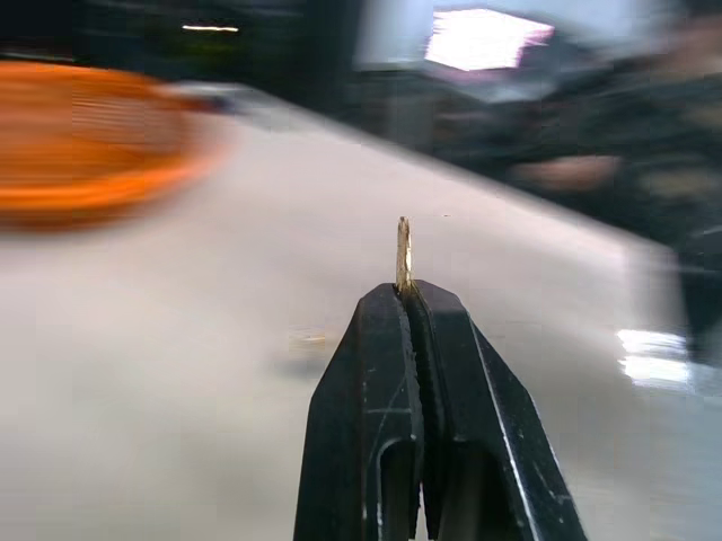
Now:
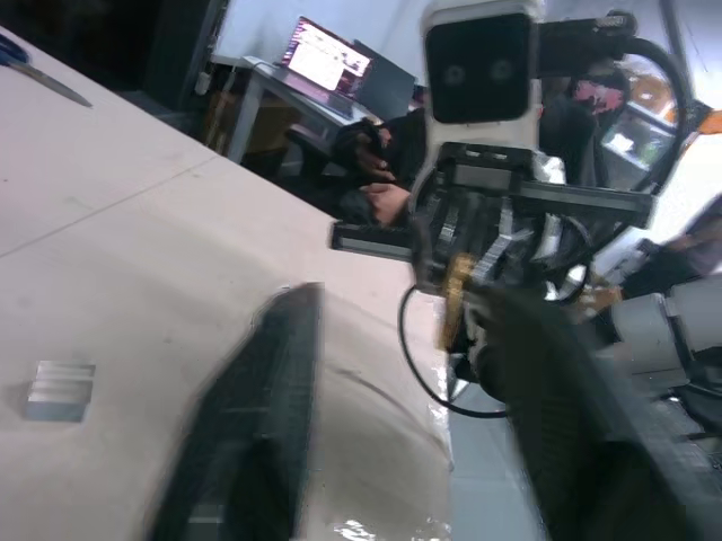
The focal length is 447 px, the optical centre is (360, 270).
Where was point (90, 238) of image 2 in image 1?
[299, 232]
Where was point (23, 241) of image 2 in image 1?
[254, 240]
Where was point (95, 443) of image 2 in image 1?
hidden
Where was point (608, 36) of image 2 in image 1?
out of view
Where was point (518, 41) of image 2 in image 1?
out of view
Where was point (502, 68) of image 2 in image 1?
out of view
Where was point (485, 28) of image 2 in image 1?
out of view
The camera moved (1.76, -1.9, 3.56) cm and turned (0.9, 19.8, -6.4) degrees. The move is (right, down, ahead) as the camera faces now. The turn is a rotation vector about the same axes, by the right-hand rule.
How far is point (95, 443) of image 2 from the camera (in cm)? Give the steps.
Match in image 1: hidden, so can't triangulate
Depth ≈ 23.1 cm
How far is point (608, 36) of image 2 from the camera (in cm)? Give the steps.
Match in image 1: out of view, so can't triangulate
Depth ≈ 15.5 cm
